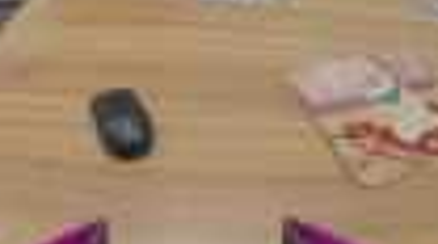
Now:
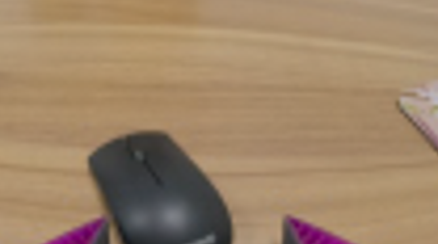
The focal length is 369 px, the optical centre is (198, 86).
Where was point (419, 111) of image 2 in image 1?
[299, 82]
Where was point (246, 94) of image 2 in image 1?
[182, 70]
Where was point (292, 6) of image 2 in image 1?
[233, 11]
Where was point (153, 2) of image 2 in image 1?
[137, 11]
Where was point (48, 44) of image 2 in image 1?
[68, 40]
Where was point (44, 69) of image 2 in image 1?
[66, 56]
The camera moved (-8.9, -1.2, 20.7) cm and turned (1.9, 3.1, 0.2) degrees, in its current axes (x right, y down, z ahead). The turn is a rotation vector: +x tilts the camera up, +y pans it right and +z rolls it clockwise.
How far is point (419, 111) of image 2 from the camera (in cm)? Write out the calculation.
In image 1: (299, 82)
Lens distortion: too large to triangulate
Depth by eye ≈ 29.1 cm
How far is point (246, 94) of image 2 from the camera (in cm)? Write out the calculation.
In image 1: (182, 70)
Lens distortion: small
With the camera's turn undone = (182, 70) rotated by (-1.9, -3.1, -0.2) degrees = (162, 82)
Disparity in x = 162 - 246 = -84 px
Pixels from centre = 162 - 198 = -36 px
Depth = (focal length * move right - pixels from centre * move ahead) / disparity = (369 * (-8.9) - (-36) * 20.7) / (-84) = (-3284.1 - (-745.2)) / (-84) = -2538.9 / (-84) = 30.2 cm
